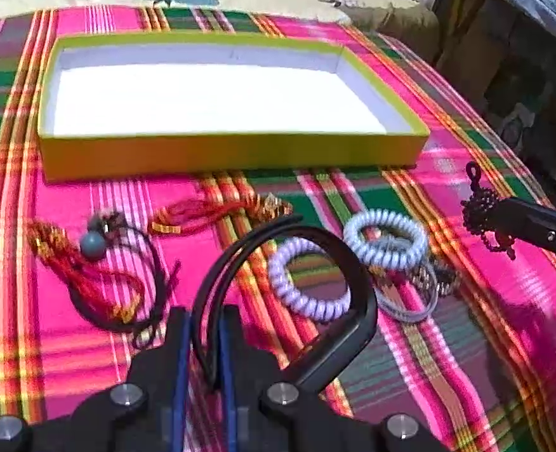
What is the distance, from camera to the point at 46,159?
18.4cm

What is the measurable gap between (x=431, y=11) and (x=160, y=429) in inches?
57.73

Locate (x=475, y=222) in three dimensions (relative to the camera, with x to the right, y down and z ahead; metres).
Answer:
(0.112, -0.001, 0.199)

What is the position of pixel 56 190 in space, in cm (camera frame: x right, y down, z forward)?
(-12.4, -2.0, 19.5)

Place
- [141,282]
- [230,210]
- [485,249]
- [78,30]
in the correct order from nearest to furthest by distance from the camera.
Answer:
[141,282] → [230,210] → [485,249] → [78,30]

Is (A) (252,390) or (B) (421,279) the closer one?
(A) (252,390)

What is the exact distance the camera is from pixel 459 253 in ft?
0.850

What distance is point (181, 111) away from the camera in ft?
0.892

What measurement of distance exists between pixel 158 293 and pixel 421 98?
0.384 meters

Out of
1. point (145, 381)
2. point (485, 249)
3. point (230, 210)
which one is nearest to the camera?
point (145, 381)

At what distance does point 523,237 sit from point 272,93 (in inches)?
9.16

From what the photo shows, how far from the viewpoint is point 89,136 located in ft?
0.604

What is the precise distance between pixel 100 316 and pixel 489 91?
150.9 cm

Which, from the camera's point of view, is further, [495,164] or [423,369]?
[495,164]

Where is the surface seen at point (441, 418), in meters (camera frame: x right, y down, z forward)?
(0.088, 0.096, 0.171)

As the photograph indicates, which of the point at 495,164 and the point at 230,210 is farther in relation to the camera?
the point at 495,164

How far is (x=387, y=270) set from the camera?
0.229 metres

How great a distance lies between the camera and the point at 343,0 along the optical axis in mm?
953

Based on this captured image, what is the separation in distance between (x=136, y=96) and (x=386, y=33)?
920 mm

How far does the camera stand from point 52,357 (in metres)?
0.138

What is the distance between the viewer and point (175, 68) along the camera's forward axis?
313 mm

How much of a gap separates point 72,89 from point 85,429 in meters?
0.273

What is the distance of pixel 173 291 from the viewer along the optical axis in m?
0.179
